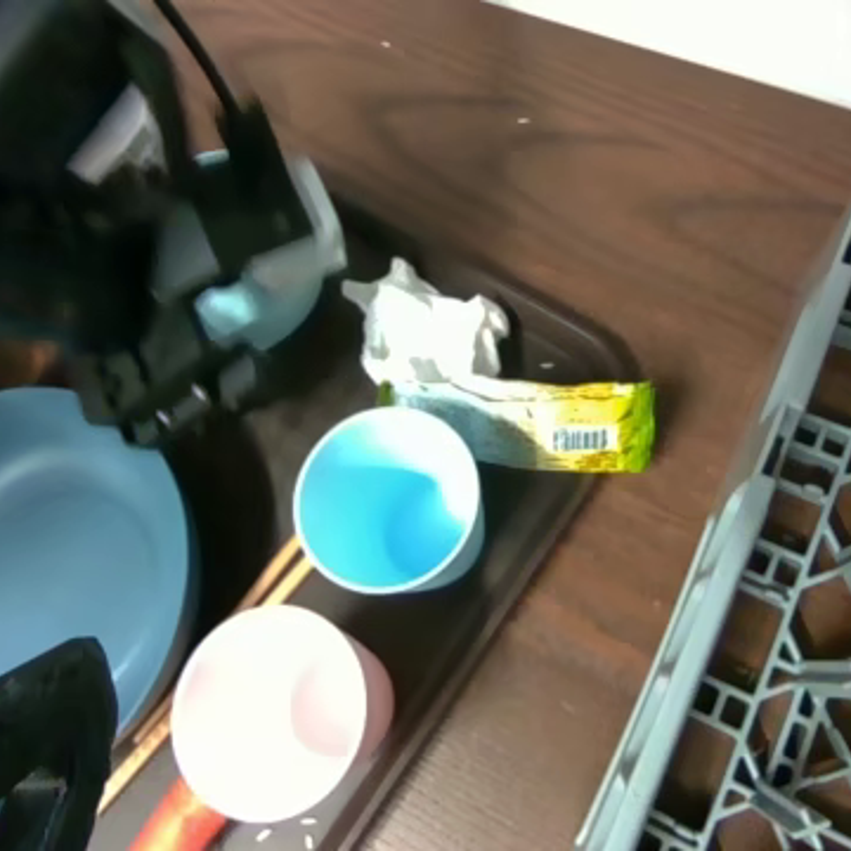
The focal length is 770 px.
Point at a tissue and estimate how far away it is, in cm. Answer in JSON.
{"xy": [436, 334], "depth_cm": 39.5}
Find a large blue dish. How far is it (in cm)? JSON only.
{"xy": [5, 544], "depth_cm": 41.6}
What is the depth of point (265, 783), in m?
0.280
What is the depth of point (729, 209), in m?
0.434
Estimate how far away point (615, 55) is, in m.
0.479
